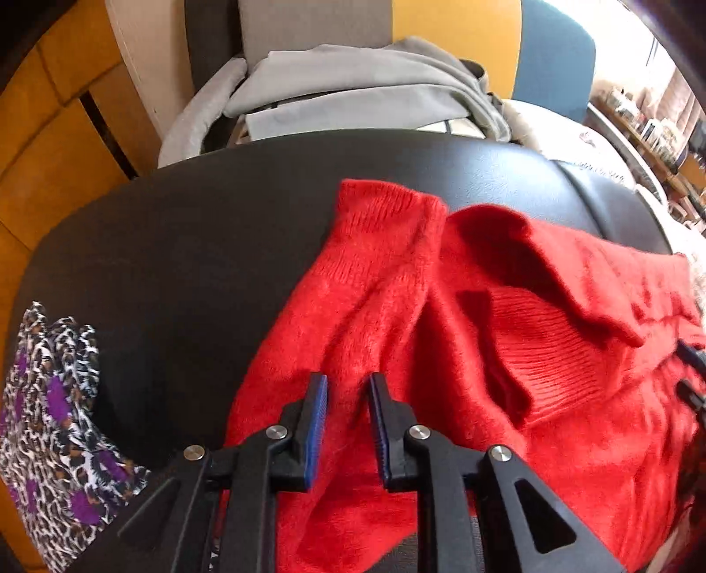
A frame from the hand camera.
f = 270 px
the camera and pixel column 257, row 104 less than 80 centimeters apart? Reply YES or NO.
YES.
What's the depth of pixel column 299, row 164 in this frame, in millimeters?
It's about 215 millimeters away.
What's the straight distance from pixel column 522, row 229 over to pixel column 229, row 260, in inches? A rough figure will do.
I get 8 inches.
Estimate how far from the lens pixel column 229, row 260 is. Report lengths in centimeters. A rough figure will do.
Roughly 18 centimeters from the viewpoint.
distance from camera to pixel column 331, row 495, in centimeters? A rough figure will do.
11 centimeters or so.
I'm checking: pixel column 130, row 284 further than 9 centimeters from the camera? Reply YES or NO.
YES.
